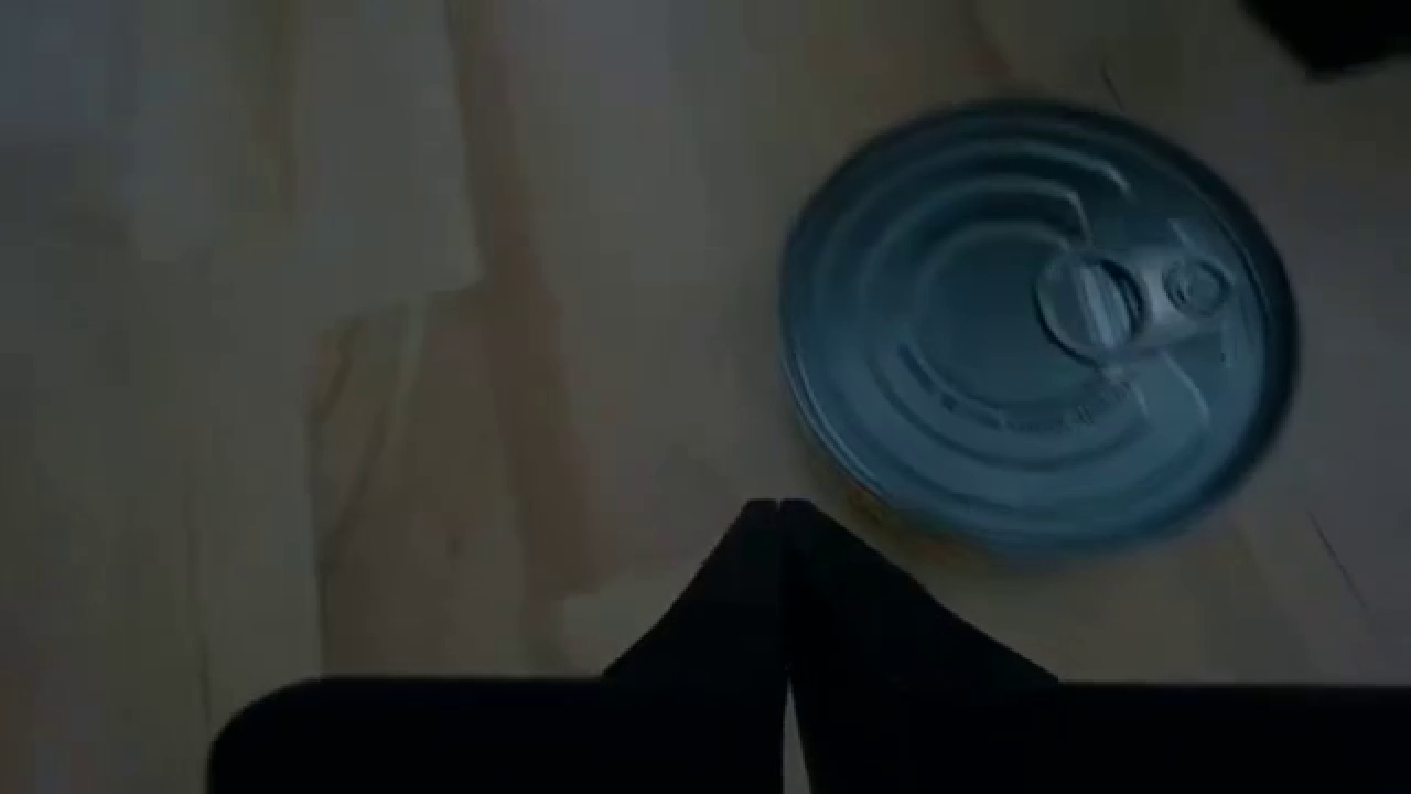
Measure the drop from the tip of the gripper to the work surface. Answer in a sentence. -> To bring its tips level with the work surface, the hand must descend 0.040 meters.
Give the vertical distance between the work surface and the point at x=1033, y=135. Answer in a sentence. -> Measured up from the work surface, the point at x=1033, y=135 is at 0.019 meters.
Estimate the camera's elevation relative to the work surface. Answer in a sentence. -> The camera is 0.150 meters above the work surface.
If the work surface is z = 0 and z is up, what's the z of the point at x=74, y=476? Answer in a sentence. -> The point at x=74, y=476 is 0.000 meters above the work surface.
